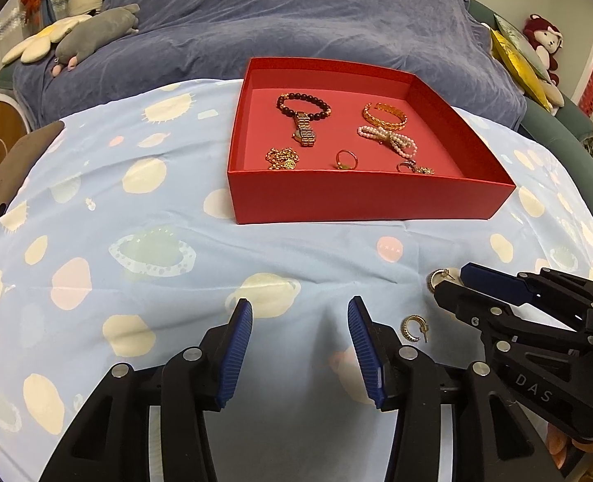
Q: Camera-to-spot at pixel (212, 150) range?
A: about 220 mm
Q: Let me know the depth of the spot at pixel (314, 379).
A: about 123 mm
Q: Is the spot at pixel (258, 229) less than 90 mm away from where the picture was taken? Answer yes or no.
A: no
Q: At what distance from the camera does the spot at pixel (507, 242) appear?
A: about 192 mm
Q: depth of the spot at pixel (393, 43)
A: about 651 mm
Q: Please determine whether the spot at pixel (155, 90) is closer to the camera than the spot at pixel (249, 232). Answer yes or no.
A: no
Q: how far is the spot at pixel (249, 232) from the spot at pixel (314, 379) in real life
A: about 102 mm
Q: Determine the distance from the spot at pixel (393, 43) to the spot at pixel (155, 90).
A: about 808 mm
